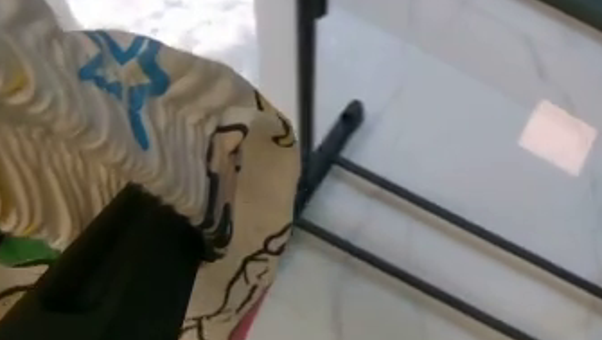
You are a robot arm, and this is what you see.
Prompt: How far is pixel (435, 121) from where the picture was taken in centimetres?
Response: 115.7 centimeters.

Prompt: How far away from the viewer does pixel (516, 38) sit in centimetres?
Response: 124.9 centimeters.

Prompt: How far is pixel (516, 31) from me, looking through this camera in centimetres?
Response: 125.7 centimeters.

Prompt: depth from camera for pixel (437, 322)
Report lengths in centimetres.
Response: 98.3 centimeters.

